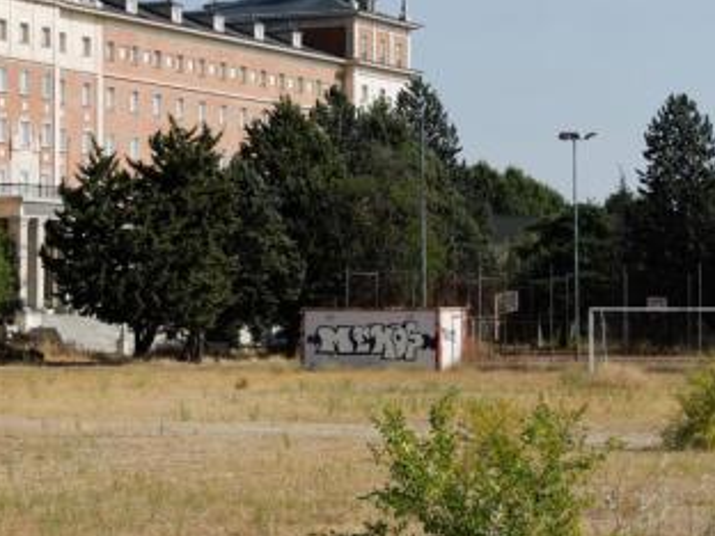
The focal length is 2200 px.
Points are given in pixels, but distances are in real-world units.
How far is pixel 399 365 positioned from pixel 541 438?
65.4 metres

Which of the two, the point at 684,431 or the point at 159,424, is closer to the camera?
the point at 684,431

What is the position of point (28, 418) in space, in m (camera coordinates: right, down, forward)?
(-6.77, 3.09, 45.52)

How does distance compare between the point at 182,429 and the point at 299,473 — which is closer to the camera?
the point at 299,473

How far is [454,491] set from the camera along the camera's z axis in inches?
561

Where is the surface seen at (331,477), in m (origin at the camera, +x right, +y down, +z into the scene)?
(-0.35, 2.77, 29.07)

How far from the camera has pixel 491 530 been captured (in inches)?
557

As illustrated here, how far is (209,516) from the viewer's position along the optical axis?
79.3 feet

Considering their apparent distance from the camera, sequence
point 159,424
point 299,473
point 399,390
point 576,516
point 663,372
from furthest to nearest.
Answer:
point 663,372 > point 399,390 > point 159,424 > point 299,473 > point 576,516

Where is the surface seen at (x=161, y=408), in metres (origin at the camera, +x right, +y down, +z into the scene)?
(-4.38, 3.15, 49.39)

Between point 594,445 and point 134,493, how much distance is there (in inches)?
403

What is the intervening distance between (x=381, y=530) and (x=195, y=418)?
1210 inches

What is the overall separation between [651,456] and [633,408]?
14.2 m

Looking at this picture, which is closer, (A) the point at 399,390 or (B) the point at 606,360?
(A) the point at 399,390

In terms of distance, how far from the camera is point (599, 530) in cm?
2277

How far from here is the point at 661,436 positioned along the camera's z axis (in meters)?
37.7

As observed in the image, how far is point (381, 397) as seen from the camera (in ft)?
177

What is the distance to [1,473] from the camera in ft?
99.9

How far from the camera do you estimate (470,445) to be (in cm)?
1623

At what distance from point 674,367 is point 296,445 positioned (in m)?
39.4

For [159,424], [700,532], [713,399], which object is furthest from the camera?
[159,424]

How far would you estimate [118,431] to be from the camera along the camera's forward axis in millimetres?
40192

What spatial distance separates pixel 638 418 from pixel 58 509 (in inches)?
838
